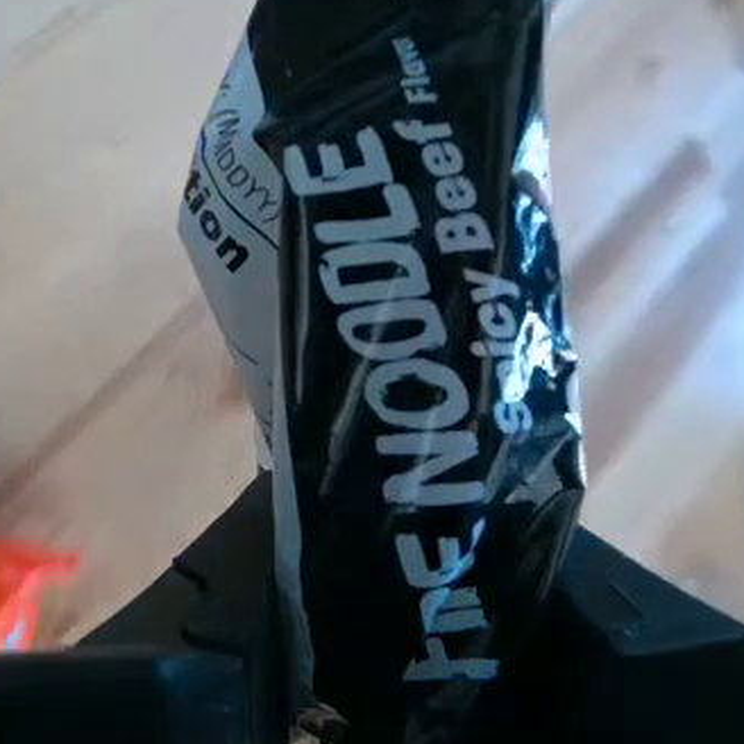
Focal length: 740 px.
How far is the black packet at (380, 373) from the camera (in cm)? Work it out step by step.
True span ≈ 3.0 cm
Opposite edges: (246, 383), (574, 359)
Apparent span = √((574 - 246)² + (383 - 359)²) = 329 px
Distance from the camera = focal length × true span / apparent span = 740 × 3.0 / 329 = 6.7 cm
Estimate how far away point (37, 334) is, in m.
0.21
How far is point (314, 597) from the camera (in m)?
0.06
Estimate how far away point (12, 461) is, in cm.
21.4
